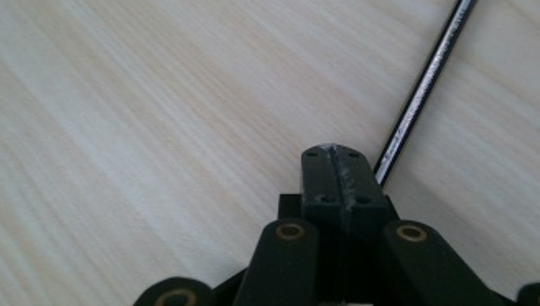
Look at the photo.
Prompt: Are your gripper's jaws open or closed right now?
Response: My gripper's jaws look closed, with the two fingers pressed together.

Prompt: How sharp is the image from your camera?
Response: The image is a little soft and grainy, but the main shapes are still easy to make out.

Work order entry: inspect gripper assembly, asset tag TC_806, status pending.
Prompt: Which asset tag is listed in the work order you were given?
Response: The work order lists asset tag TC_806.

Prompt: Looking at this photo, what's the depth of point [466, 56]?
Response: About 0.118 m.

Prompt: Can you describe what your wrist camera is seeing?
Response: I see a pale surface with a wood-grain pattern, and my black gripper reaching in from the bottom of the view. A thin, dark rod-like object with a bright, shiny streak along it runs from near the gripper's tip up to the top edge of the photo.

